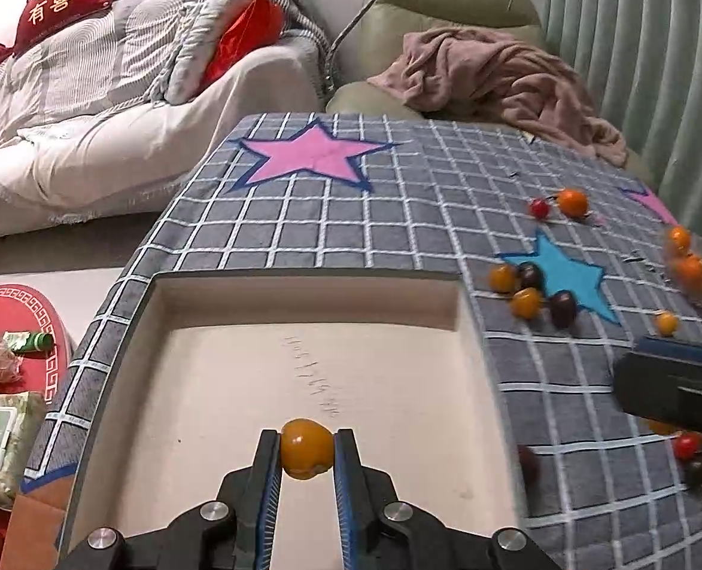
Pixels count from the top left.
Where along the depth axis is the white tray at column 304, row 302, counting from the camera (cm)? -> The camera is 24.2 centimeters from the white tray at column 304, row 302.
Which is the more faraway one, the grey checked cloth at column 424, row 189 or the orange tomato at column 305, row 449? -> My answer is the grey checked cloth.
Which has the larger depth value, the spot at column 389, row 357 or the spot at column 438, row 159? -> Farther: the spot at column 438, row 159
